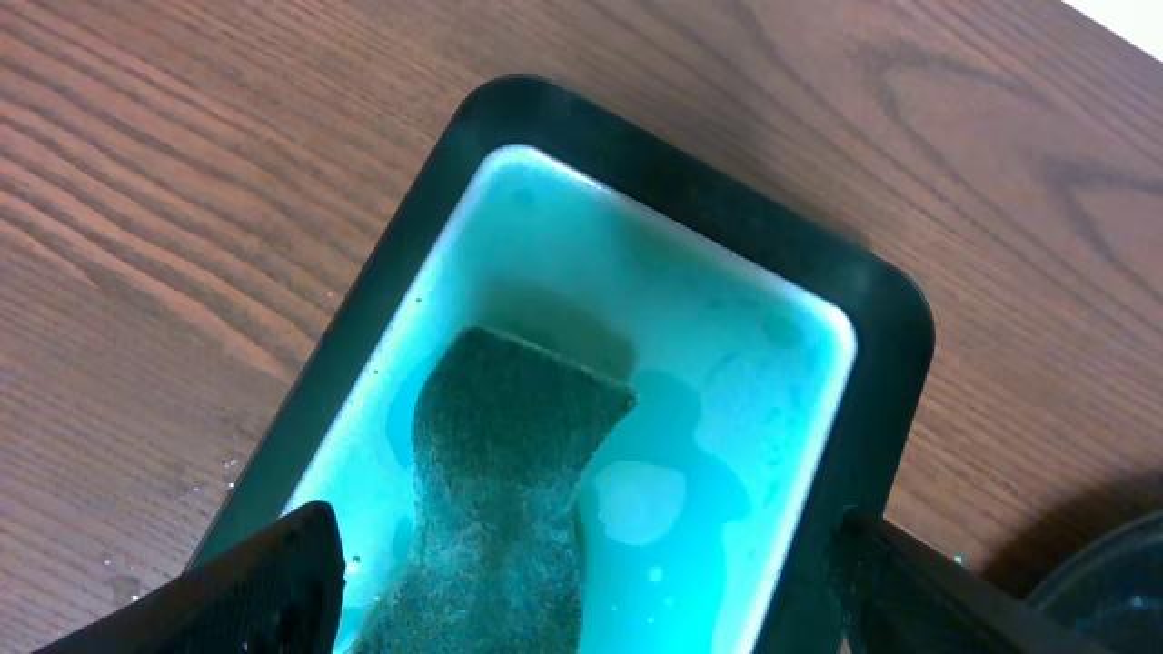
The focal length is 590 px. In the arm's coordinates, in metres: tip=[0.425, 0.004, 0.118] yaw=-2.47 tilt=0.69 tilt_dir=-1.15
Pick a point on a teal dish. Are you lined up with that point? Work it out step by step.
Teal dish: at (571, 238)
Where the gripper would land if it went straight down: (521, 494)
Offset right in the image ~ 0.018 m
Offset up in the image ~ 0.094 m
Image right, in the arm's axes = (cos(yaw), sin(yaw)) = (cos(-2.47), sin(-2.47)) = (-0.783, -0.622)
Image up, in the arm's axes = (-sin(yaw), cos(yaw)) = (0.622, -0.783)
Move = offset right * image right + offset up * image up = 0.018 * (-0.783, -0.622) + 0.094 * (0.622, -0.783) = (0.044, -0.085) m
New position = tip + move = (0.425, 0.004) + (0.044, -0.085) = (0.469, -0.081) m
Length of the move = sqrt(0.044**2 + (-0.085)**2) = 0.096 m
Lined up (within 0.02 m)? 0.096 >= 0.02, so no
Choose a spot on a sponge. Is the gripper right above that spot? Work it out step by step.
Sponge: at (518, 411)
Where the gripper would land if it went straight down: (521, 494)
Offset right in the image ~ -0.002 m
Offset up in the image ~ 0.026 m
Image right, in the arm's axes = (cos(yaw), sin(yaw)) = (cos(-2.47), sin(-2.47)) = (-0.783, -0.622)
Image up, in the arm's axes = (-sin(yaw), cos(yaw)) = (0.622, -0.783)
Move = offset right * image right + offset up * image up = -0.002 * (-0.783, -0.622) + 0.026 * (0.622, -0.783) = (0.018, -0.019) m
New position = tip + move = (0.425, 0.004) + (0.018, -0.019) = (0.443, -0.015) m
Length of the move = sqrt(0.018**2 + (-0.019)**2) = 0.026 m
Lined up (within 0.02 m)? 0.026 >= 0.02, so no
